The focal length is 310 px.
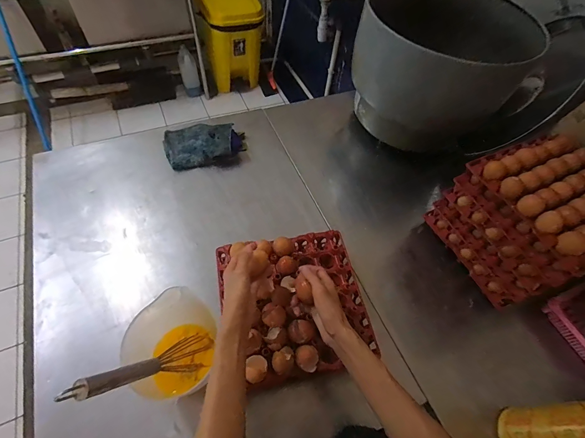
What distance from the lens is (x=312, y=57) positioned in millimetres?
2197

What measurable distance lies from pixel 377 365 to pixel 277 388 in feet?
0.924

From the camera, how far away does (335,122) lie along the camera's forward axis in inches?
44.96

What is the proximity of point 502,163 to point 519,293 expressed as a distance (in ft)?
0.945

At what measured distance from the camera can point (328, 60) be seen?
79.70 inches

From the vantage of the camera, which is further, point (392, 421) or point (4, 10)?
point (4, 10)

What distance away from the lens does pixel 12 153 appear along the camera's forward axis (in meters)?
2.014

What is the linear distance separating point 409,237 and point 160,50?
2.165 metres

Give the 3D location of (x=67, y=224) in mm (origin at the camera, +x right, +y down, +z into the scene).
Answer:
(-564, 13, 779)

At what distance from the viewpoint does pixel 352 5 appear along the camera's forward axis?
5.123ft

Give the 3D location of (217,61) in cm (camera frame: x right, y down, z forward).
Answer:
(-53.2, -111.4, 219.9)

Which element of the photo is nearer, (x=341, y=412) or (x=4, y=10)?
(x=341, y=412)

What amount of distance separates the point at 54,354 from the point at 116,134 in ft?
6.290

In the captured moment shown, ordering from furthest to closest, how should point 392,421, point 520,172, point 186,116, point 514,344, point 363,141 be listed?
point 186,116
point 363,141
point 514,344
point 520,172
point 392,421

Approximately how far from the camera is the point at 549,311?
738mm

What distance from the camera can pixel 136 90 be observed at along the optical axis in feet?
7.545

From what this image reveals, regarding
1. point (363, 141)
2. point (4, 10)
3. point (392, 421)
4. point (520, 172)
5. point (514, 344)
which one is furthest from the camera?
point (4, 10)

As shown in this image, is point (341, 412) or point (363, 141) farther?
point (363, 141)

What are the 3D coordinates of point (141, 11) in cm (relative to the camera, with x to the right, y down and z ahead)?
(-94.3, -129.6, 193.7)

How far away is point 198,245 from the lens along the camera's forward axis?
2.568 ft

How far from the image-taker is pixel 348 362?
47.5cm

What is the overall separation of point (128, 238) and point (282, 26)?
2.211m

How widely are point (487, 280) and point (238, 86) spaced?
86.26 inches
